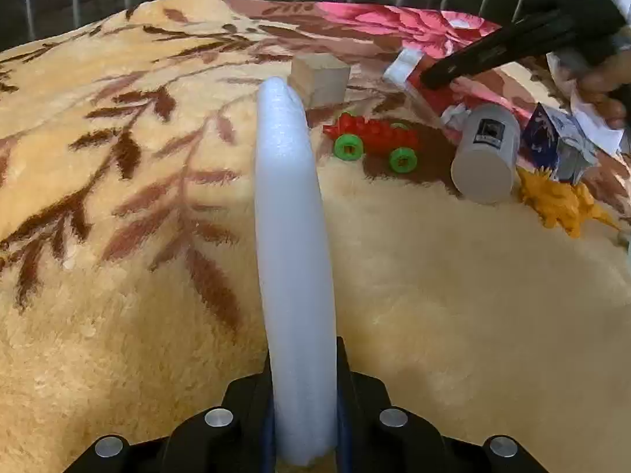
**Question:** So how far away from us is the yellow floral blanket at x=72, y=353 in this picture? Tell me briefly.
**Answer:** The yellow floral blanket at x=72, y=353 appears at a camera distance of 10.9 cm.

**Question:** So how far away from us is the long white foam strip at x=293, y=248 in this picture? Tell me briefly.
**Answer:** The long white foam strip at x=293, y=248 appears at a camera distance of 8.9 cm.

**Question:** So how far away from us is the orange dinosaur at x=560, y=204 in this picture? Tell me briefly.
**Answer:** The orange dinosaur at x=560, y=204 appears at a camera distance of 22.6 cm.

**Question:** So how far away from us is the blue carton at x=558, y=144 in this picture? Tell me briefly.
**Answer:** The blue carton at x=558, y=144 appears at a camera distance of 24.9 cm.

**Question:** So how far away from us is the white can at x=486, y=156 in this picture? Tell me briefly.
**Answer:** The white can at x=486, y=156 appears at a camera distance of 20.9 cm.

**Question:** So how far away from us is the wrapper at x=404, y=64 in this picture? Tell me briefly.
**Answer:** The wrapper at x=404, y=64 appears at a camera distance of 26.1 cm.

